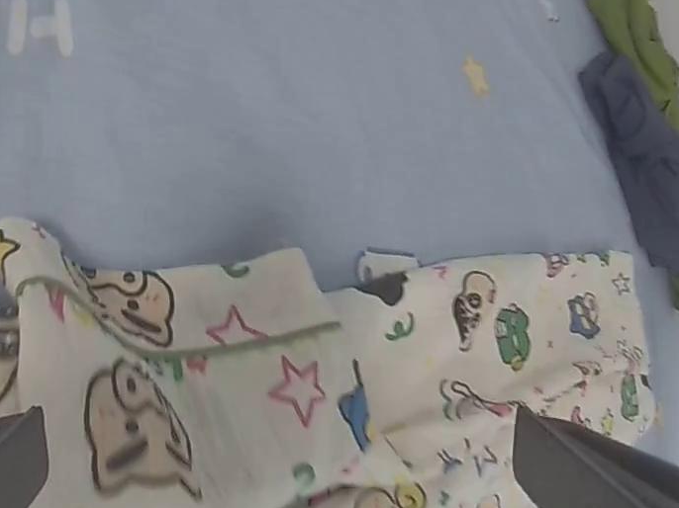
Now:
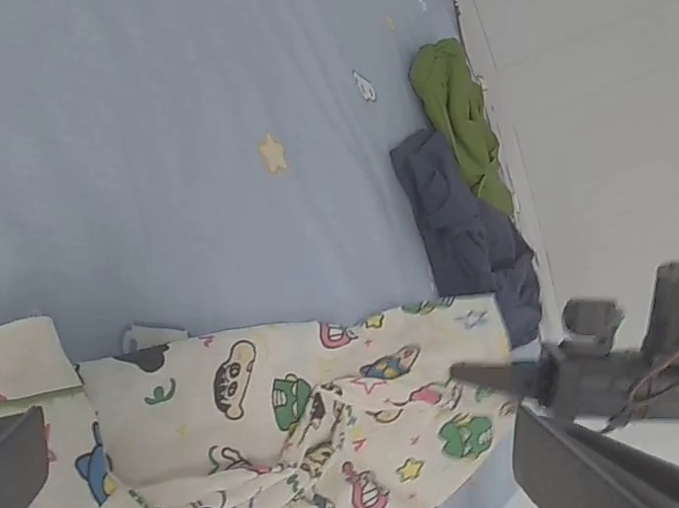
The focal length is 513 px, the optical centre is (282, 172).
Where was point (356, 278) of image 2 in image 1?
[561, 206]
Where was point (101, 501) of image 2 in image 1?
[362, 443]
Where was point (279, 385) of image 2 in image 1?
[502, 316]
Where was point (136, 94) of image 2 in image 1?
[346, 13]
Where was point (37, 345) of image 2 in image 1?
[291, 279]
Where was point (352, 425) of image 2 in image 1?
[575, 358]
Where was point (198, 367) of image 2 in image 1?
[435, 299]
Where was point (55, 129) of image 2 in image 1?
[276, 49]
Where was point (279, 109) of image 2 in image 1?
[476, 29]
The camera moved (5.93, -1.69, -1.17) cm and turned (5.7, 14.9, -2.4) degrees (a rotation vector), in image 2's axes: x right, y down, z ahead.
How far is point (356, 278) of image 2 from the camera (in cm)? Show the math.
In image 1: (561, 206)
Lens distortion: too large to triangulate
Estimated depth ≈ 47.7 cm
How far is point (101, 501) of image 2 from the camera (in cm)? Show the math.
In image 1: (362, 443)
Lens distortion: too large to triangulate
Estimated depth ≈ 19.7 cm
